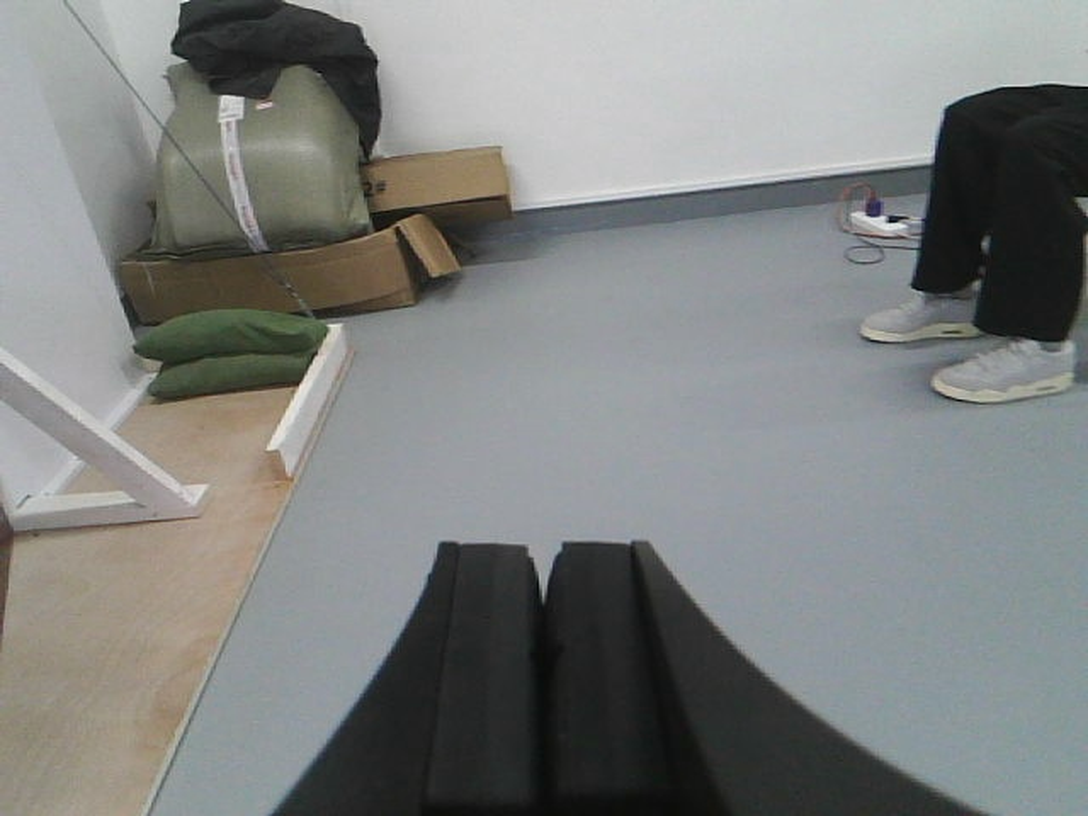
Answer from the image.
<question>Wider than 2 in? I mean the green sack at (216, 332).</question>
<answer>yes</answer>
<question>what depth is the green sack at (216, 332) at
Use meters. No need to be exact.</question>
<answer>approx. 2.18 m</answer>
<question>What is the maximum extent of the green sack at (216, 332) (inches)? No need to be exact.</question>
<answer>approx. 19 in</answer>
